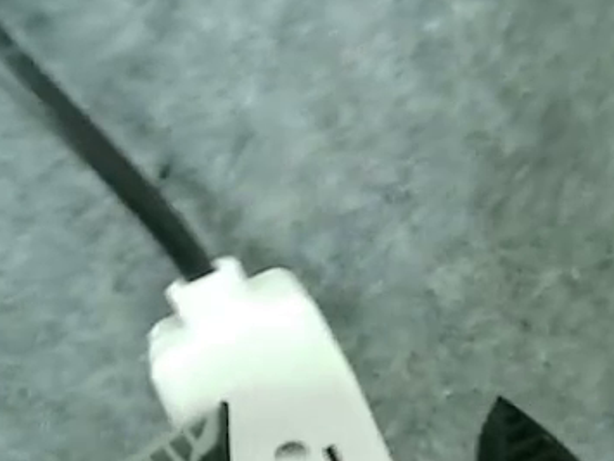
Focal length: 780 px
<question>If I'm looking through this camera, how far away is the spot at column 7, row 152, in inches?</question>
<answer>4.8 inches.</answer>
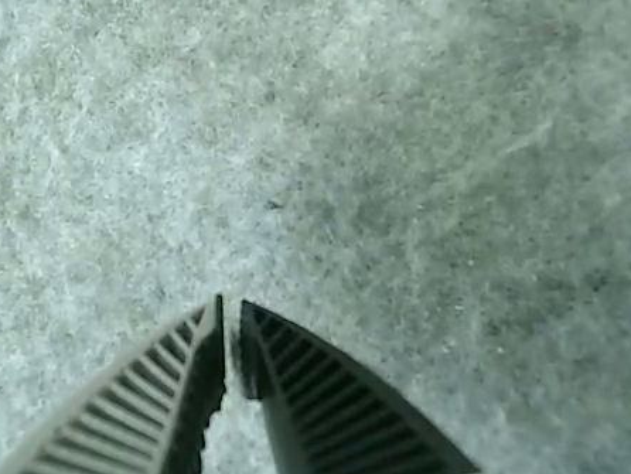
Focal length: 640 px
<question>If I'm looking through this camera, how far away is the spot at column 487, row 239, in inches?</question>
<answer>5.9 inches.</answer>
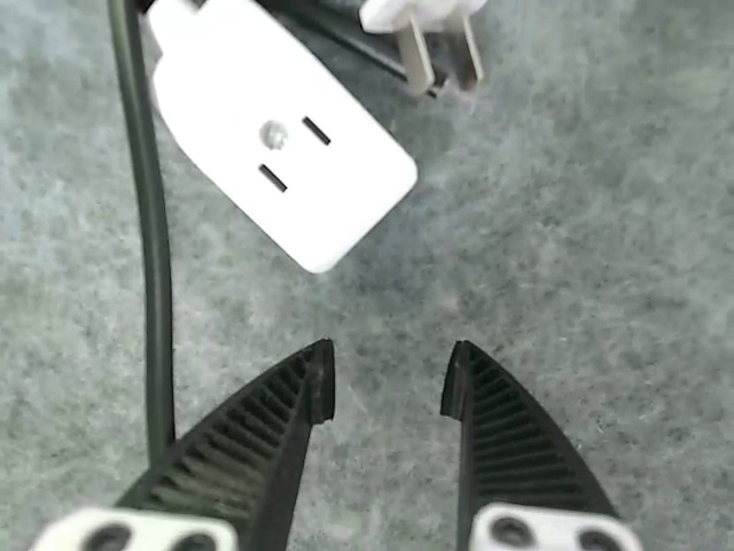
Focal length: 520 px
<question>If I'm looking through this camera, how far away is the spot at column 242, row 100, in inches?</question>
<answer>3.8 inches.</answer>
